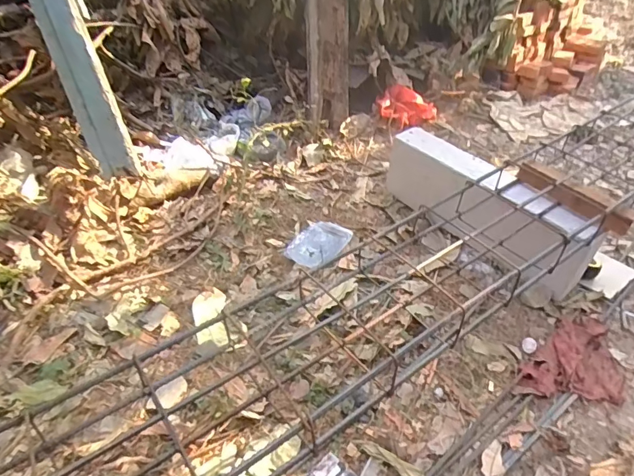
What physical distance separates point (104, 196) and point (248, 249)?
38.3cm

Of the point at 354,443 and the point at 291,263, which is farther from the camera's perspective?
the point at 291,263

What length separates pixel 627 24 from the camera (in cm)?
224.6

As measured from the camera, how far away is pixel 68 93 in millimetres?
1157

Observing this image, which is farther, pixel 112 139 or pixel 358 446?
pixel 112 139

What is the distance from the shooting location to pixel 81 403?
2.773ft

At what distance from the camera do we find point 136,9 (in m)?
1.288

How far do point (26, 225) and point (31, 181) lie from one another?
0.404ft

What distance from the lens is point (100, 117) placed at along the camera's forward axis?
3.806 feet

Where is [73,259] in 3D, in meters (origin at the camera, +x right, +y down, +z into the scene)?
(-0.572, 0.051, 1.055)

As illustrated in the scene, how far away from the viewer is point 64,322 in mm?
958

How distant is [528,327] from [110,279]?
0.975 meters

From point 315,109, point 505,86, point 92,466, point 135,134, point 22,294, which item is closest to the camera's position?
point 92,466

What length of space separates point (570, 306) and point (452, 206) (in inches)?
14.76

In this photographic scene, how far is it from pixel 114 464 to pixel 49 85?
1.010 meters

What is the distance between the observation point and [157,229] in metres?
1.182

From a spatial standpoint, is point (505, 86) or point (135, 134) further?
point (505, 86)

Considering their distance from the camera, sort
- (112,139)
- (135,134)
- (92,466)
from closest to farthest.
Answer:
(92,466) → (112,139) → (135,134)

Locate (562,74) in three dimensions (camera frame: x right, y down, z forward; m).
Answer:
(0.980, -0.652, 1.792)

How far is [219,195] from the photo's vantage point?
127.5 cm

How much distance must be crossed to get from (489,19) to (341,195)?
921mm

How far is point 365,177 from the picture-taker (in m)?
1.420

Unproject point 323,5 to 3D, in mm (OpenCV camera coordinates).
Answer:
(21, -738, 1428)
